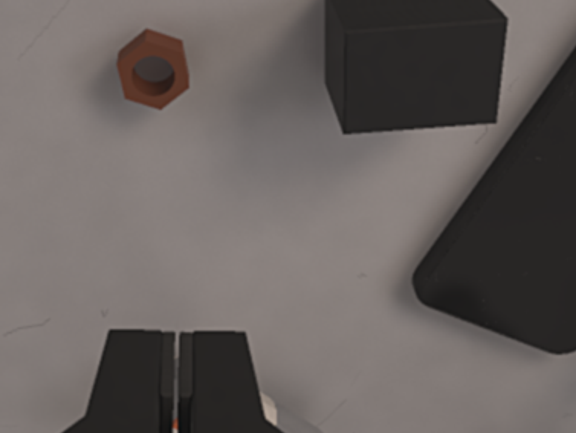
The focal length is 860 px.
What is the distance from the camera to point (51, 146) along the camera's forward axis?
26.4 cm

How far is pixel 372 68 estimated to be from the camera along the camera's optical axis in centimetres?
22.4

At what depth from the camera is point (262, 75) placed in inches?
10.21

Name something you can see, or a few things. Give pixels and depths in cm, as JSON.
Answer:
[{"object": "block", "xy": [413, 55], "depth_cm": 22.3}, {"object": "nut", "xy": [153, 89], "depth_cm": 25.2}]

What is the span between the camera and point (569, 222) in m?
0.291

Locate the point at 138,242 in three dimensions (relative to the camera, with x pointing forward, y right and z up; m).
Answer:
(0.288, -0.050, -0.009)

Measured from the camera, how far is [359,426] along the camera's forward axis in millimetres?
345

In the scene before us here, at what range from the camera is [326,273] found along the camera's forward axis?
0.993 feet

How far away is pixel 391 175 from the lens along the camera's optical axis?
0.284m

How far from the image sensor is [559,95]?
0.265 m

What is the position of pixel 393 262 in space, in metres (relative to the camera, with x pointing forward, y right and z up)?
(0.303, 0.036, -0.016)
